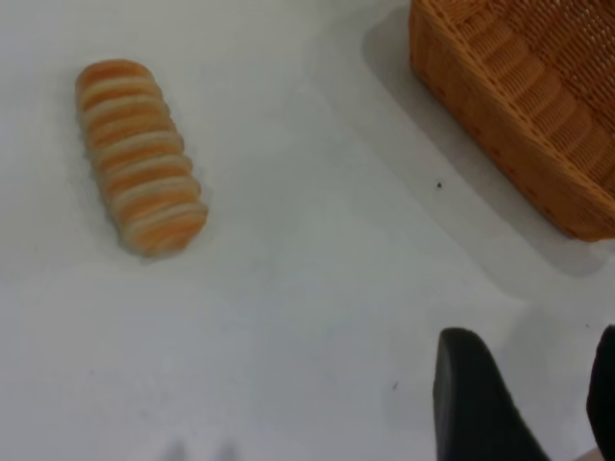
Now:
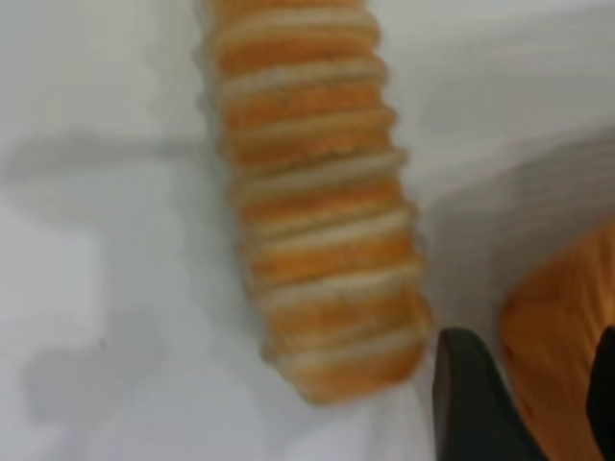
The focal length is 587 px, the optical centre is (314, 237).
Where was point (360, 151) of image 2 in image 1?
[152, 129]
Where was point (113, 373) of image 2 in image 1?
[40, 262]
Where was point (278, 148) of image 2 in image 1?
[111, 133]
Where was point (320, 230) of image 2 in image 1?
[135, 164]
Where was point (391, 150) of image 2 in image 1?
[170, 131]
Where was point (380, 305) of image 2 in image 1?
[170, 194]
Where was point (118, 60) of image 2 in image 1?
[33, 118]
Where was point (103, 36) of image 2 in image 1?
[25, 109]
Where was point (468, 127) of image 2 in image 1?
[227, 134]
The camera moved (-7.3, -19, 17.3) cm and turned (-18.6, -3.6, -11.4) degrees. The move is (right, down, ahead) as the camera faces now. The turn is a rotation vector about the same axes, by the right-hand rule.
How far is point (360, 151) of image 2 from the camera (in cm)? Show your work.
Same point in image 1: (152, 129)
Lens distortion: small
With the camera's turn undone = (152, 129) rotated by (18.6, 3.6, 11.4) degrees = (220, -116)
Disparity in y = -116 - 151 = -267 px
Pixels from centre = -116 - 237 = -353 px
Depth = (focal length * move down - pixels from centre * move ahead) / disparity = (587 * (-19) - (-353) * 17.3) / (-267) = (-11153 - (-6106.9)) / (-267) = -5046.1 / (-267) = 18.9 cm
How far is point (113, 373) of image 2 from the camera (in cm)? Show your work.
Same point in image 1: (40, 262)
Lens distortion: small
With the camera's turn undone = (40, 262) rotated by (18.6, 3.6, 11.4) degrees = (90, 16)
Disparity in y = 16 - 373 = -357 px
Pixels from centre = 16 - 237 = -221 px
Depth = (focal length * move down - pixels from centre * move ahead) / disparity = (587 * (-19) - (-221) * 17.3) / (-357) = (-11153 - (-3823.3)) / (-357) = -7329.7 / (-357) = 20.5 cm
